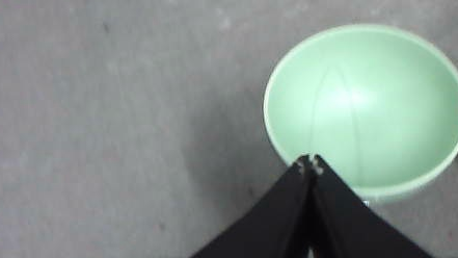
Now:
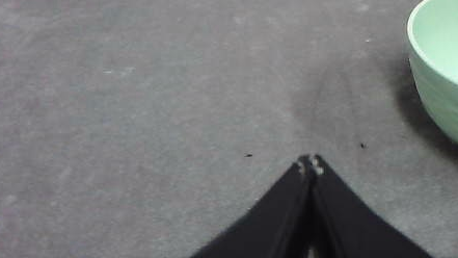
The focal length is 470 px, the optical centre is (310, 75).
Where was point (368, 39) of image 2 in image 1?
[236, 65]
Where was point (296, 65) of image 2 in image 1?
[179, 113]
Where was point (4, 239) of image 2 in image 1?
out of view
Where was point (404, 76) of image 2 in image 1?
hidden
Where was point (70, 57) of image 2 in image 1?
out of view
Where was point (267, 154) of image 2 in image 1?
[178, 222]
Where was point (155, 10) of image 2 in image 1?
[22, 70]
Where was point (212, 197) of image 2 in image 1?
out of view
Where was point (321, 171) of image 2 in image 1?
on the gripper
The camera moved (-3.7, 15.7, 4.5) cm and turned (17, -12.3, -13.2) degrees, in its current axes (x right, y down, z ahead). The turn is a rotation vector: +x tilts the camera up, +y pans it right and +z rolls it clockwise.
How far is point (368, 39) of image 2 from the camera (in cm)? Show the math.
Same point in image 1: (236, 65)
Lens distortion: small
Without the rotation = (236, 65) rotated by (-17, 12.3, 13.2) degrees = (324, 201)
Shift in y = 201 - 39 = 162 px
Pixels from centre = 201 - 75 = 126 px
Depth = (focal length * move down - pixels from centre * move ahead) / shift = (470 * 15.7 - 126 * 4.5) / 162 = (7379 - 567) / 162 = 6812 / 162 = 42.0 cm
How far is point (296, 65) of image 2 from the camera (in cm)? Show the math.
Same point in image 1: (179, 113)
Lens distortion: small
Without the rotation = (179, 113) rotated by (-17, 12.3, 13.2) degrees = (257, 235)
Shift in y = 235 - 65 = 170 px
Pixels from centre = 235 - 75 = 160 px
Depth = (focal length * move down - pixels from centre * move ahead) / shift = (470 * 15.7 - 160 * 4.5) / 170 = (7379 - 720) / 170 = 6659 / 170 = 39.2 cm
